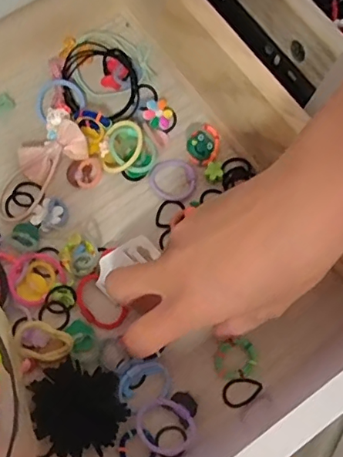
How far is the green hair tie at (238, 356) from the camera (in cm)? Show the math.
Endpoints: (213, 358), (258, 358)
Physical size: about 2.9 cm
Size in the image = 258 - 213 = 45 px
Focal length: about 500 px
Distance from the camera = focal length * physical size / size in the image = 500 * 2.9 / 45 = 32.2 cm
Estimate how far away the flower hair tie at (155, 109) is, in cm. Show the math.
Endpoints: (140, 90), (175, 125)
Physical size: about 3.6 cm
Size in the image = sqrt((175 - 140)^2 + (125 - 90)^2) = 49 px
Distance from the camera = focal length * physical size / size in the image = 500 * 3.6 / 49 = 36.7 cm
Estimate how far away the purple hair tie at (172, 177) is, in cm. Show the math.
Endpoints: (148, 180), (197, 180)
Physical size: about 3.4 cm
Size in the image = 197 - 148 = 49 px
Distance from the camera = focal length * physical size / size in the image = 500 * 3.4 / 49 = 34.7 cm
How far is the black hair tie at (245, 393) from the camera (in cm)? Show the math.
Endpoints: (221, 391), (262, 391)
Physical size: about 2.6 cm
Size in the image = 262 - 221 = 41 px
Distance from the camera = focal length * physical size / size in the image = 500 * 2.6 / 41 = 31.7 cm
